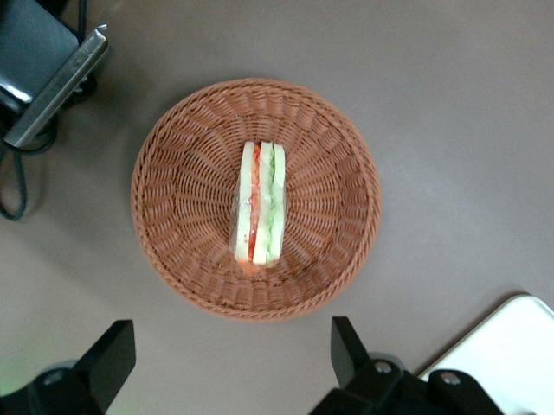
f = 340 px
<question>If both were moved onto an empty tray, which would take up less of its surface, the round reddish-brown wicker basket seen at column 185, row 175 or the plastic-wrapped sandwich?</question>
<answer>The plastic-wrapped sandwich.</answer>
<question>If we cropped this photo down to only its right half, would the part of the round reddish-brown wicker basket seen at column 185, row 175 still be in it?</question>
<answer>No.</answer>
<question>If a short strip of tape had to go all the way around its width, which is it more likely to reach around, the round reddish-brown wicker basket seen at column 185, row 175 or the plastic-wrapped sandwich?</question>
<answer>The plastic-wrapped sandwich.</answer>
